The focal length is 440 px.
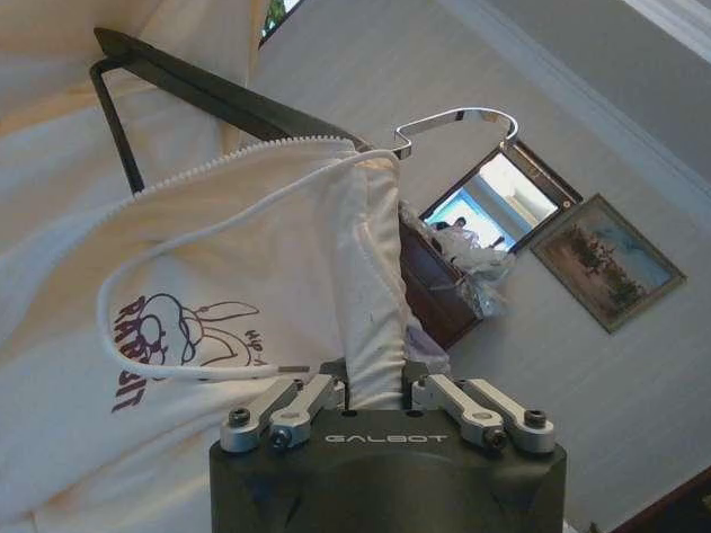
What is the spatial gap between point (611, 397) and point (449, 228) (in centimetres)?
160.7

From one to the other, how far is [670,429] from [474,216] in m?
1.931

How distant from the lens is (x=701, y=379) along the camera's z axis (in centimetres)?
287.2

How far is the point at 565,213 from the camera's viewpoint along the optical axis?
3225 mm

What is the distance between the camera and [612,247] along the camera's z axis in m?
3.113

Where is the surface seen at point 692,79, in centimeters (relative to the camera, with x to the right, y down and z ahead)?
(181.3, -100.8, 238.5)

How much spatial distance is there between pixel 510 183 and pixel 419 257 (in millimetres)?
980

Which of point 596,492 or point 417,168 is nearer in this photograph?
point 596,492

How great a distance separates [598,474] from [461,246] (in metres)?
1.816

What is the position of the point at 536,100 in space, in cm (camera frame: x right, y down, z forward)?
(139.3, -127.5, 339.6)

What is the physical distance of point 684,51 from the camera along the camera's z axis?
89.96 inches

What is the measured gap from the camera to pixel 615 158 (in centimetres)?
317.9

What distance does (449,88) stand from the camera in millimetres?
3624

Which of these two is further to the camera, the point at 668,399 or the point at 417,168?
the point at 417,168

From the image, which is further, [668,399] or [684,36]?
[668,399]

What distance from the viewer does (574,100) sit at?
3309 millimetres

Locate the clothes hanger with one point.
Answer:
(209, 92)

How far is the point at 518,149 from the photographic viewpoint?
3.312 m
